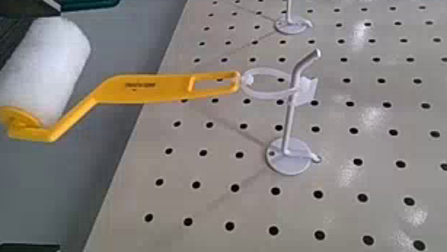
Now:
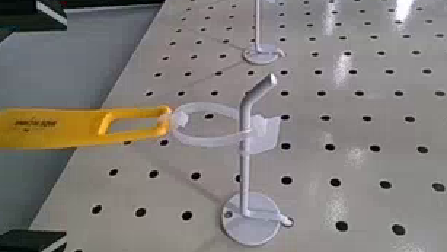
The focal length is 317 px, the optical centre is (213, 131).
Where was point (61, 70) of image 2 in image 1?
[110, 39]
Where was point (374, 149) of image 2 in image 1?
[386, 105]
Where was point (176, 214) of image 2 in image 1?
[231, 154]
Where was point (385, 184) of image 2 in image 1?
[393, 132]
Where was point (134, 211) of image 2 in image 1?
[198, 152]
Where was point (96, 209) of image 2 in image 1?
[168, 150]
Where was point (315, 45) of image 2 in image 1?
[339, 16]
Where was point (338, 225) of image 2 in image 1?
[355, 161]
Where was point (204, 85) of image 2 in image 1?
[243, 52]
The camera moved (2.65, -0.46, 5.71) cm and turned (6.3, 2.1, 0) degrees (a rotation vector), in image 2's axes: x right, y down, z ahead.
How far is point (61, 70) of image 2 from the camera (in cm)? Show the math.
In image 1: (110, 39)
Lens distortion: small
Without the rotation = (110, 39) rotated by (-6.3, -2.1, 0) degrees = (100, 75)
Shift in x = 100 - 61 = 39 px
Pixels from centre = 100 - 213 = -113 px
Depth = (focal length * move right - pixels from centre * move ahead) / shift = (317 * 2.65 - (-113) * 5.71) / 39 = (840.05 - (-645.23)) / 39 = 1485.28 / 39 = 38.1 cm
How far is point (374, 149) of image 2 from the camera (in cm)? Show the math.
In image 1: (386, 105)
Lens distortion: small
Without the rotation = (386, 105) rotated by (-6.3, -2.1, 0) degrees = (371, 140)
Shift in y = 140 - 149 = -9 px, too small to triangulate
Depth ≈ 20.8 cm
